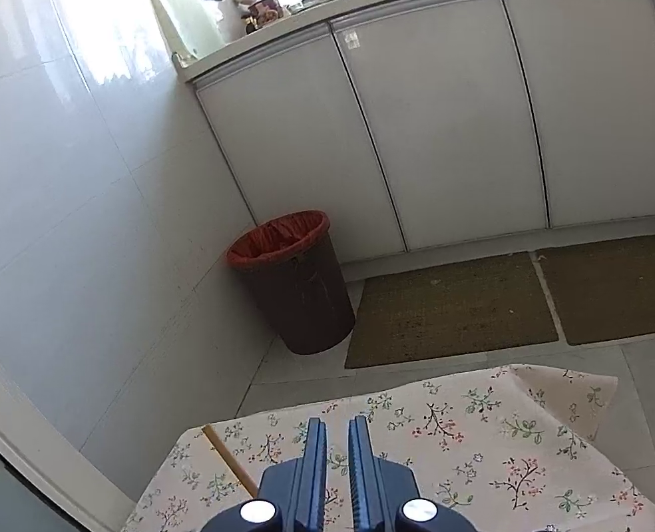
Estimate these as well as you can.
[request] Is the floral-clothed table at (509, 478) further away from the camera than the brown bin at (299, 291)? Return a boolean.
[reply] false
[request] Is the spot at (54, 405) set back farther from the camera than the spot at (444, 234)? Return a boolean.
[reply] false
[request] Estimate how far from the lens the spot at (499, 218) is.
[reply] about 1018 mm
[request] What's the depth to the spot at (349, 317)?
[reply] about 1048 mm
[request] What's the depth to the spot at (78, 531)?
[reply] about 381 mm
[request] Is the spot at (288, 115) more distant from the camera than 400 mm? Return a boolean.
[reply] true
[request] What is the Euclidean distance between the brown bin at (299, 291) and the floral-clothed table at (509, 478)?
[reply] about 677 mm
